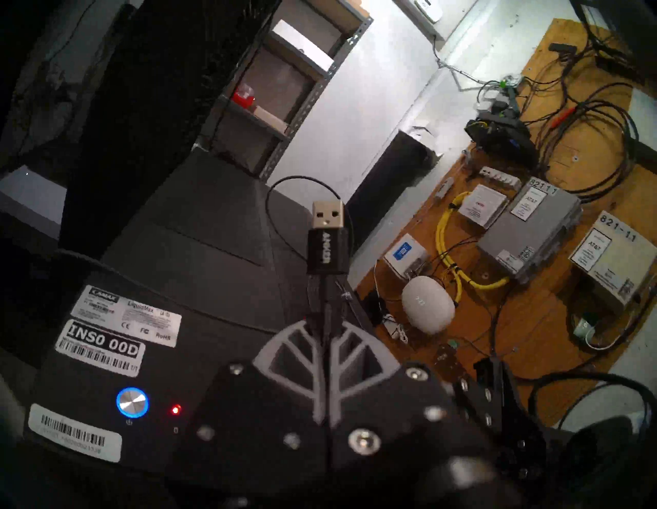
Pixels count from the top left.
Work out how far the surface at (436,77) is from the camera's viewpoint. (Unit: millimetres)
1591 millimetres
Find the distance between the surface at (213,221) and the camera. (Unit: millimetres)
329 millimetres
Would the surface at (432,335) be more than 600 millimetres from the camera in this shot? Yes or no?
yes
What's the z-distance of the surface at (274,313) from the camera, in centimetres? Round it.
26 centimetres
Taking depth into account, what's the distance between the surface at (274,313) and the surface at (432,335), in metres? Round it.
1.08 metres
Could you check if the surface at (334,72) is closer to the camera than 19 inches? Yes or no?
no
